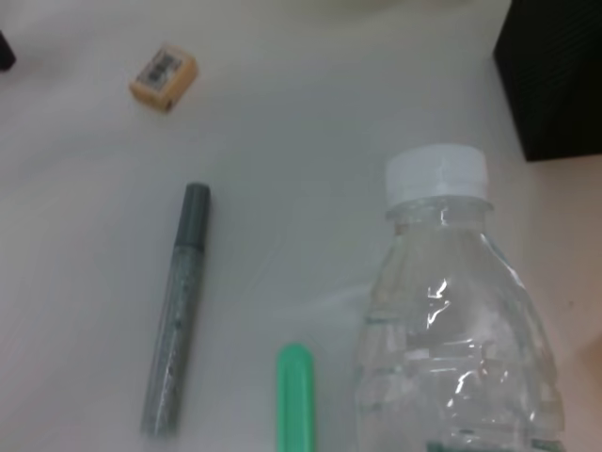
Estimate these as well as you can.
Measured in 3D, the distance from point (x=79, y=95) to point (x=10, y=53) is 43 mm.
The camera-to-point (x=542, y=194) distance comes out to 274 mm.
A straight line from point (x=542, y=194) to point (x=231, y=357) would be 164 mm long.
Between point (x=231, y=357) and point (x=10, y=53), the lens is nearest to point (x=231, y=357).
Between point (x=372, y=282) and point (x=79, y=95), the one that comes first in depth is point (x=372, y=282).
